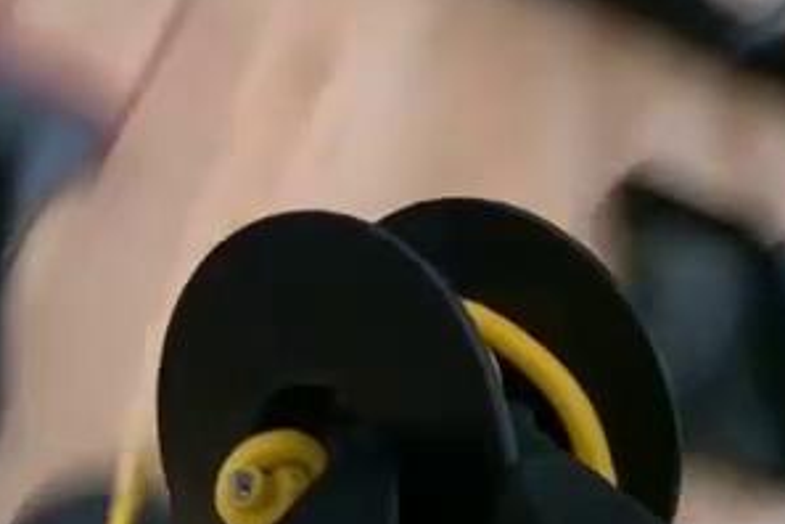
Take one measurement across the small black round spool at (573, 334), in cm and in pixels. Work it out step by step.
Physical size ≈ 4.6 cm
Edges: (450, 200), (678, 447)
Apparent size = √((678 - 450)² + (447 - 200)²) = 336 px
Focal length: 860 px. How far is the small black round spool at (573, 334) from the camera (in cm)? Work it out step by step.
Distance = focal length · physical size / apparent size = 860 · 4.6 / 336 = 11.8 cm
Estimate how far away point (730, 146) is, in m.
0.496
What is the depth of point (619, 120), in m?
0.467
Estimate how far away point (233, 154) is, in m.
0.345
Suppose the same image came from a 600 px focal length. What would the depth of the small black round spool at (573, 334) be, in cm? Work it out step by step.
Distance = focal length · physical size / apparent size = 600 · 4.6 / 336 = 8.2 cm
